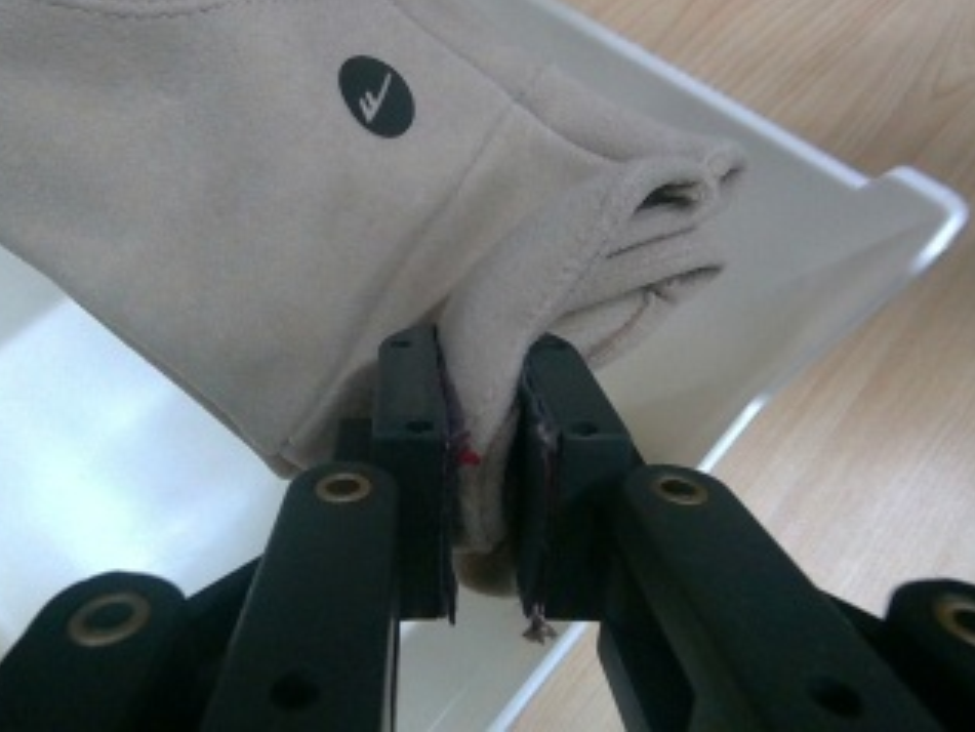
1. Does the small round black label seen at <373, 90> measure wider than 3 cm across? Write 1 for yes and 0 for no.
0
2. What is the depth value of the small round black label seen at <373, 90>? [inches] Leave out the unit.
5.5
